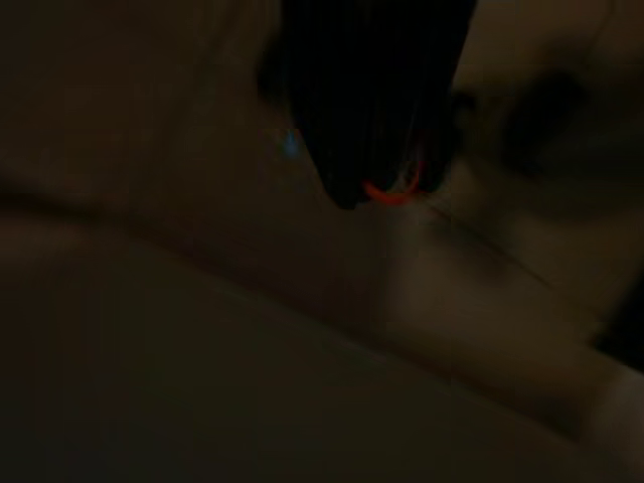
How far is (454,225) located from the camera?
0.719 m

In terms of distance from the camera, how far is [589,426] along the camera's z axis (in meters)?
0.865

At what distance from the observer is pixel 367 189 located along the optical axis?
8.8cm

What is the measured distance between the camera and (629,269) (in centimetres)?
84.9

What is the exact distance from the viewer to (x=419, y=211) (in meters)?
0.697

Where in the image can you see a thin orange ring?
(390, 189)

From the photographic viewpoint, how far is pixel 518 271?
0.789 meters
